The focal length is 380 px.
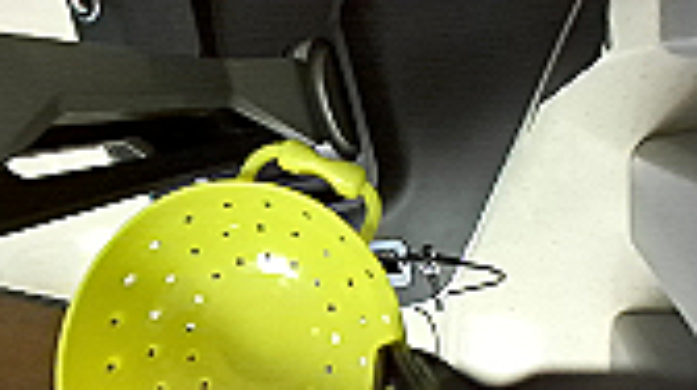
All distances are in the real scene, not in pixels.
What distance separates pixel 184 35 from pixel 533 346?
0.789 metres

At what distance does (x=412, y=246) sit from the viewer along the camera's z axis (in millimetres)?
391

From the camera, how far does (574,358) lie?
0.699 metres

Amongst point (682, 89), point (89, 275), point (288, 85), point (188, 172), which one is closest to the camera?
point (89, 275)

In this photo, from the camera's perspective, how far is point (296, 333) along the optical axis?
150mm

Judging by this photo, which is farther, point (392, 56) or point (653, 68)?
point (653, 68)

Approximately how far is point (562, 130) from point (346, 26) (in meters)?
0.420

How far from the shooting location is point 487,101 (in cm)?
34.9

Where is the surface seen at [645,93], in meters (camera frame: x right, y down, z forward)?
(0.444, -0.152, 0.558)

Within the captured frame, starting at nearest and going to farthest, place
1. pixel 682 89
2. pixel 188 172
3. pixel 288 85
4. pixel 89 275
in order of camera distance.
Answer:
pixel 89 275 → pixel 188 172 → pixel 288 85 → pixel 682 89

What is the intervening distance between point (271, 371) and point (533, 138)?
607 mm

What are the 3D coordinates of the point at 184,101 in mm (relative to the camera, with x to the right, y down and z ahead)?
(-94, -54, 217)

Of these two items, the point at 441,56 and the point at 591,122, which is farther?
the point at 591,122

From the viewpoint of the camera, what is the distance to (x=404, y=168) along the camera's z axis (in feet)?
1.251

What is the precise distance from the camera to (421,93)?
0.367 metres

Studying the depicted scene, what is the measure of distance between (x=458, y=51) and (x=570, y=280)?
513 millimetres

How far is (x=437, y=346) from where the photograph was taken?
2.475ft

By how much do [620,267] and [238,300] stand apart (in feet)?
2.296

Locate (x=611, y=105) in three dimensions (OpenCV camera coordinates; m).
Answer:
(0.407, -0.138, 0.576)

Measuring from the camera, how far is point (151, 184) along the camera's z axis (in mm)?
179

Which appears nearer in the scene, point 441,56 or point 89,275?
point 89,275

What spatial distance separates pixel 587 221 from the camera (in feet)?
2.069

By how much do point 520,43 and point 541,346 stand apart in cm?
60.9
